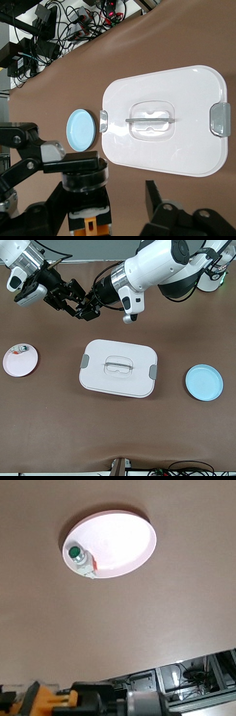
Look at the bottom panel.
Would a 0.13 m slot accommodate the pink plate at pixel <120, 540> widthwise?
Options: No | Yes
No
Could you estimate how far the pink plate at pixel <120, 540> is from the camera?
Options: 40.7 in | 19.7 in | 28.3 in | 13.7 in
28.3 in
